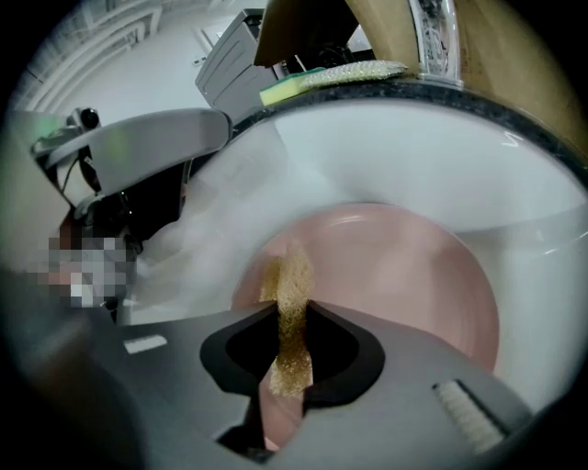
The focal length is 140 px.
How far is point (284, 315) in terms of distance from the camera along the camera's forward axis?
8.6 centimetres

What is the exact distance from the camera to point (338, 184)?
19.0cm

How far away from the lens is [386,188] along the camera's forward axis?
14.5 cm

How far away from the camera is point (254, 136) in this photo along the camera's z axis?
17.5 centimetres

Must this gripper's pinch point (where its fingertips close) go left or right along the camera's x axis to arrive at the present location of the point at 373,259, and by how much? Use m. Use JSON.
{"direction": "right", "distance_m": 0.096}

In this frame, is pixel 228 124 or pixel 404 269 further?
pixel 404 269

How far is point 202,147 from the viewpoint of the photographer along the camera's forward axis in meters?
0.060

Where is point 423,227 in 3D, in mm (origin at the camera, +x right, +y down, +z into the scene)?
(149, -5, 129)

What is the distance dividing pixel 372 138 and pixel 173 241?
258 mm

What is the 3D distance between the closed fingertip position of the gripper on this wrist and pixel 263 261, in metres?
0.055

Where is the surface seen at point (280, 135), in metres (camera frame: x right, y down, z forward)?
(-0.024, -0.150, 0.190)

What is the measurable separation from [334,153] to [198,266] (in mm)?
223

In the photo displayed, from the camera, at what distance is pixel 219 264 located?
158 millimetres

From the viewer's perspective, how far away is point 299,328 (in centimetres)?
8.7

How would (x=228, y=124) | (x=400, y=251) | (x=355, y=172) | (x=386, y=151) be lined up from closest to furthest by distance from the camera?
(x=228, y=124), (x=386, y=151), (x=400, y=251), (x=355, y=172)

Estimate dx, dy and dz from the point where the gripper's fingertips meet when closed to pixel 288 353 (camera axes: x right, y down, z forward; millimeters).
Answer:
(2, 39, -22)

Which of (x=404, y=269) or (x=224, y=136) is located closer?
(x=224, y=136)

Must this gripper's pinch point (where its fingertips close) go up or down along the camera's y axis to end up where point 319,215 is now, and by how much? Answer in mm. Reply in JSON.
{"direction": "up", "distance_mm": 73}

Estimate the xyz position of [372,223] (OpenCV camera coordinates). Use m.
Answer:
(0.094, -0.010, 0.157)

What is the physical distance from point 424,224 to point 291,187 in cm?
18.5

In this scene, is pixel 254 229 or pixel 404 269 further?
pixel 254 229

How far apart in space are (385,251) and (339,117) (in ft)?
0.526

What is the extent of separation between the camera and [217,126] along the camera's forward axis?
60 mm

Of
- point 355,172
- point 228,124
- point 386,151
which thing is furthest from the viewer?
point 355,172

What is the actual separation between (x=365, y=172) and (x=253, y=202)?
0.498ft

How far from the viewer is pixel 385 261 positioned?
0.141 meters

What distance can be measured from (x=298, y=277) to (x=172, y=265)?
0.163 metres
